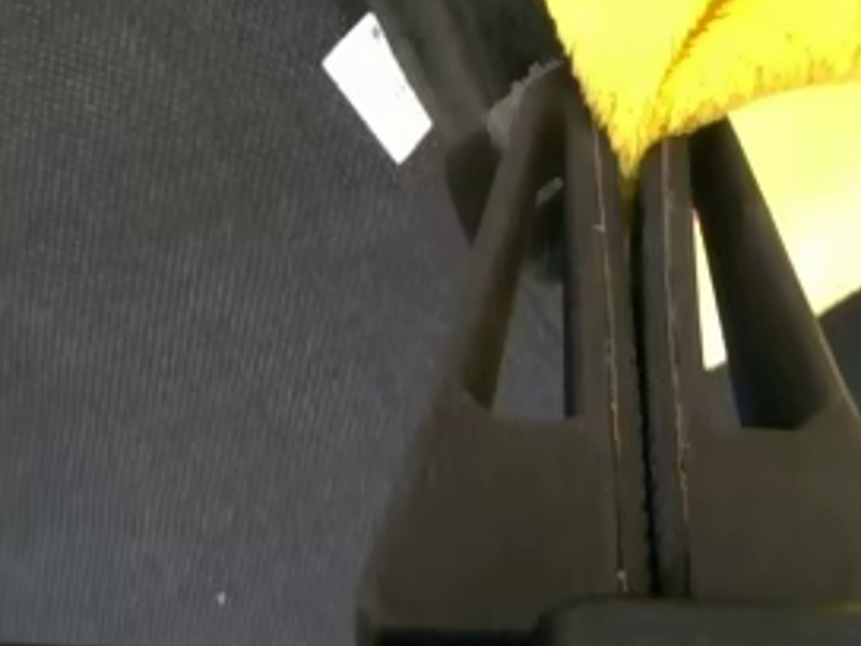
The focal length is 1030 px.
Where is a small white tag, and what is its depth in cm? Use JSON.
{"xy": [365, 71], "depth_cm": 19.6}
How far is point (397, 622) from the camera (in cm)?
7.8
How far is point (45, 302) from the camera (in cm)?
21.2
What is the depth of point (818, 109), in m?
0.18
